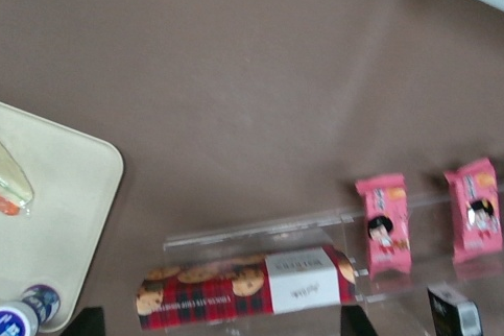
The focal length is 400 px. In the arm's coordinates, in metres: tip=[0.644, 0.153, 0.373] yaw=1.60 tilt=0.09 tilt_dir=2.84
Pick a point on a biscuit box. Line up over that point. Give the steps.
Biscuit box: pixel (242, 285)
Spot straight below the gripper: (238, 198)
Offset right in the image ≈ 0.004 m
Offset up in the image ≈ -0.082 m
Image right, in the arm's axes = (cos(yaw), sin(yaw)) = (cos(1.60), sin(1.60)) = (-0.029, 1.000)
Image up, in the arm's axes = (-sin(yaw), cos(yaw)) = (-1.000, -0.029)
Move = offset right * image right + offset up * image up = 0.004 * (-0.029, 1.000) + (-0.082) * (-1.000, -0.029) = (0.082, 0.006) m
New position = tip + move = (0.644, 0.153) + (0.082, 0.006) = (0.726, 0.159) m
Length of the move = sqrt(0.082^2 + 0.006^2) = 0.082 m
Lined up to begin with (within 0.02 m)? 0.082 >= 0.02, so no
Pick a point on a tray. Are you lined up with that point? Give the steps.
Tray: pixel (71, 225)
Spot straight below the gripper: (238, 198)
Offset right in the image ≈ -0.222 m
Offset up in the image ≈ -0.031 m
Image right, in the arm's axes = (cos(yaw), sin(yaw)) = (cos(1.60), sin(1.60)) = (-0.029, 1.000)
Image up, in the arm's axes = (-sin(yaw), cos(yaw)) = (-1.000, -0.029)
Move = offset right * image right + offset up * image up = -0.222 * (-0.029, 1.000) + (-0.031) * (-1.000, -0.029) = (0.037, -0.221) m
New position = tip + move = (0.644, 0.153) + (0.037, -0.221) = (0.681, -0.068) m
Length of the move = sqrt(0.037^2 + (-0.221)^2) = 0.224 m
Lined up (within 0.02 m)? 0.224 >= 0.02, so no
